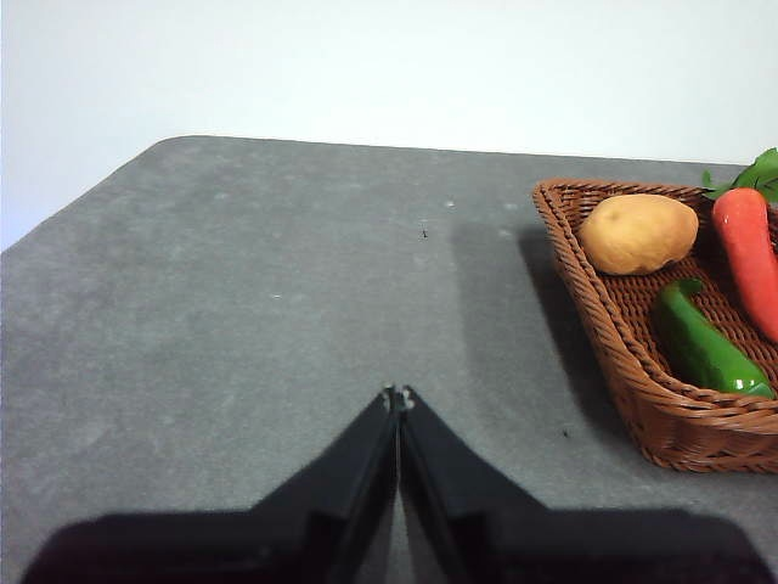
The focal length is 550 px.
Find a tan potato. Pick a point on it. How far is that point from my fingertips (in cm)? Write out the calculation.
Where the fingertips would meet: at (397, 404), depth ≈ 13.3 cm
Tan potato: at (637, 231), depth ≈ 40.6 cm
Forward = object depth − fingertip depth = 40.6 − 13.3 = 27.3 cm
Right of the fingertips ≈ 17.5 cm
Down from the fingertips ≈ -7.2 cm
Total distance = √(forward² + right² + down²) = √(27.3² + 17.5² + (-7.2)²) = 33.2 cm
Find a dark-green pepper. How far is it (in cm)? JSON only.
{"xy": [702, 343], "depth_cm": 31.4}
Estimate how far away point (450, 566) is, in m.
0.074
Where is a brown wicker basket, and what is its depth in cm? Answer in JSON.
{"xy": [682, 421], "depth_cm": 24.1}
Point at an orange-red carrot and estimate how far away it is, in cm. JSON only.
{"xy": [751, 257], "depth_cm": 39.4}
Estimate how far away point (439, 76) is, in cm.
69.7
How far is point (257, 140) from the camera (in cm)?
74.4
